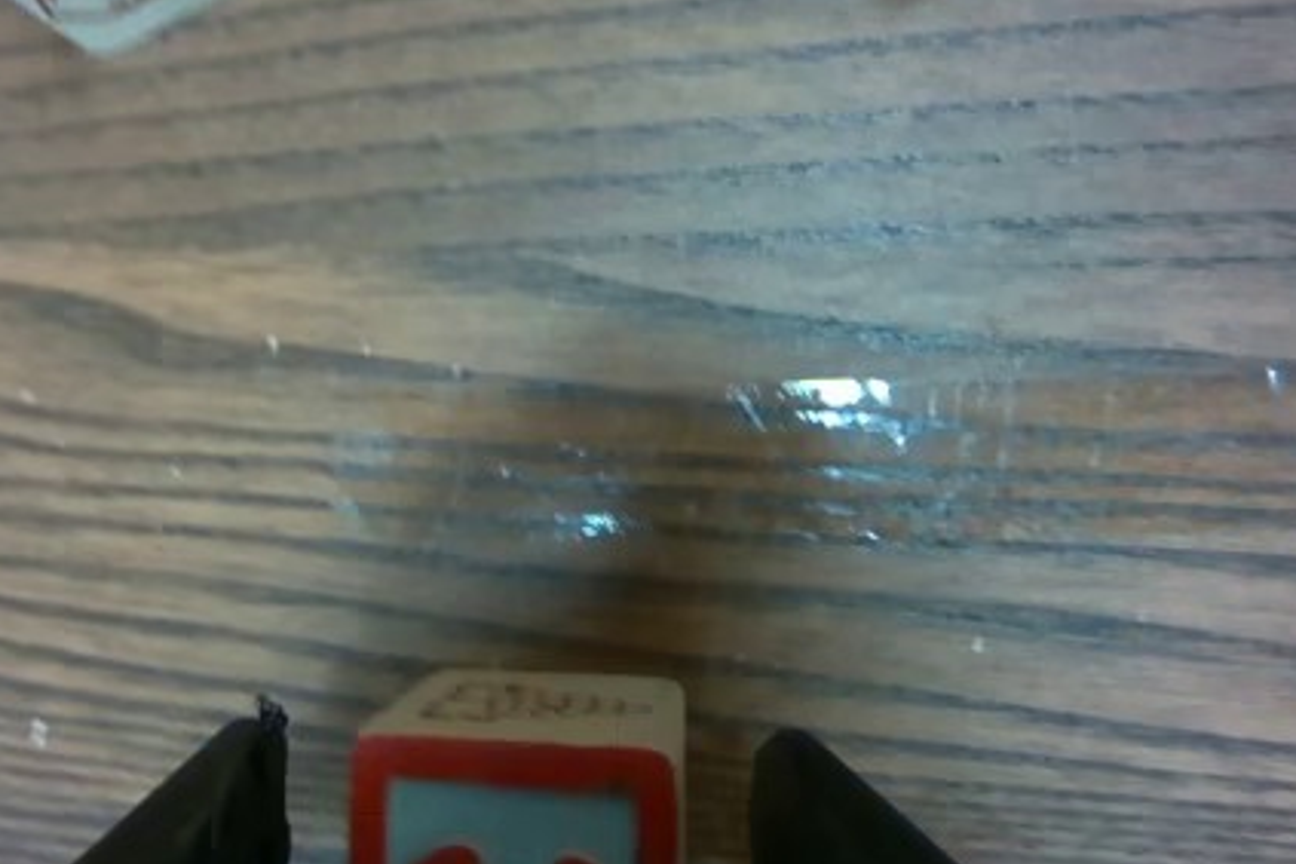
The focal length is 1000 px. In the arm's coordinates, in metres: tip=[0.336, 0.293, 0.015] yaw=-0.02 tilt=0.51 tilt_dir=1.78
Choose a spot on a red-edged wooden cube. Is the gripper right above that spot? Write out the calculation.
Red-edged wooden cube: pixel (516, 773)
Where the gripper would land: (543, 780)
Error right in the picture: about 0.000 m
Error up in the picture: about 0.005 m
Picture right, in the arm's axes = (cos(yaw), sin(yaw)) = (cos(-0.02), sin(-0.02)) = (1.000, -0.020)
Picture up, in the arm's axes = (-sin(yaw), cos(yaw)) = (0.020, 1.000)
Move = error right * picture right + error up * picture up = 0.000 * (1.000, -0.020) + 0.005 * (0.020, 1.000) = (0.000, 0.005) m
Target = tip + move = (0.336, 0.293) + (0.000, 0.005) = (0.336, 0.298) m
Distance to move = sqrt(0.000^2 + 0.005^2) = 0.005 m
Lined up (within 0.02 m)? 0.005 < 0.02, so yes
